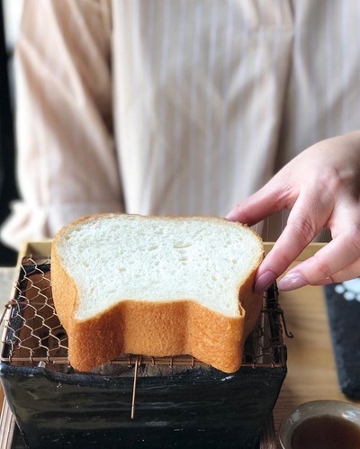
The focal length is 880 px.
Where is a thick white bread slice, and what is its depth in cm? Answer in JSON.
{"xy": [156, 288], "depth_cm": 52.5}
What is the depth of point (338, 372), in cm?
60.4
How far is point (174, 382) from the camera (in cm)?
50.0
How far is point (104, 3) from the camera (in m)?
0.78
